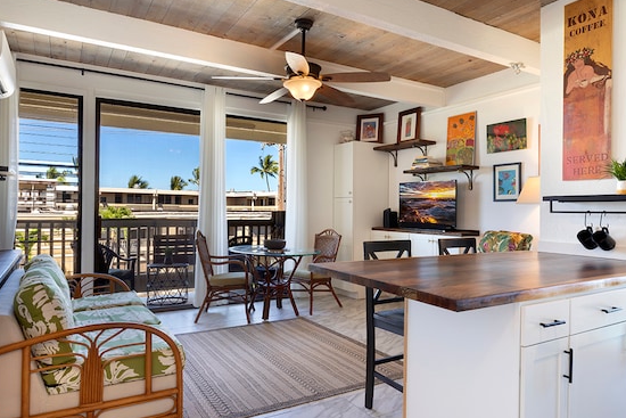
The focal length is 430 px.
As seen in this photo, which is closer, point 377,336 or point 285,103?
point 377,336

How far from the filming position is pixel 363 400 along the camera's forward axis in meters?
2.68

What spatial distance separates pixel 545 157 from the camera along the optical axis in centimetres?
305

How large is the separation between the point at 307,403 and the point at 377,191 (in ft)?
12.7

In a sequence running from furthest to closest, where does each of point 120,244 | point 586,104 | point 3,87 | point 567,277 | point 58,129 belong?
point 120,244 > point 58,129 > point 3,87 > point 586,104 > point 567,277

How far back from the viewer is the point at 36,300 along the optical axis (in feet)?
6.72

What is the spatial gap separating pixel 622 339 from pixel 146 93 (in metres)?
4.89

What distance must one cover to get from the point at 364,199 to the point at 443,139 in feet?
4.34

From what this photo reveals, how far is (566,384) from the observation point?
1641 mm

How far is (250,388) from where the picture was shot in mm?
2830

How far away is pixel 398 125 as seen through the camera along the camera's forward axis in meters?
5.91

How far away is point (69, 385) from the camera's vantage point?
207cm

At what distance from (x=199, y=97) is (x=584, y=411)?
4816 millimetres

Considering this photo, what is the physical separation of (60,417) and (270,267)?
319cm

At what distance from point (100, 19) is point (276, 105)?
8.89 feet

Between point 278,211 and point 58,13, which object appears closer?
point 58,13

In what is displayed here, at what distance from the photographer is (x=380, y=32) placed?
3.70 m

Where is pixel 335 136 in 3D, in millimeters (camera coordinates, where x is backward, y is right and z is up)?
(-6274, 329, 1074)

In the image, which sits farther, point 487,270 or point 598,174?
point 598,174

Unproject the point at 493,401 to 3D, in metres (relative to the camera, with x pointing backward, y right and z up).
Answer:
(-1.54, 0.66, -0.70)

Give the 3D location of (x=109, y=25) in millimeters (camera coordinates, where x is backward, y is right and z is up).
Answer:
(-3354, -1584, 1429)

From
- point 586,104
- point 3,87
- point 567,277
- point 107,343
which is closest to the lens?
point 567,277

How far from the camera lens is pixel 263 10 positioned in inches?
130
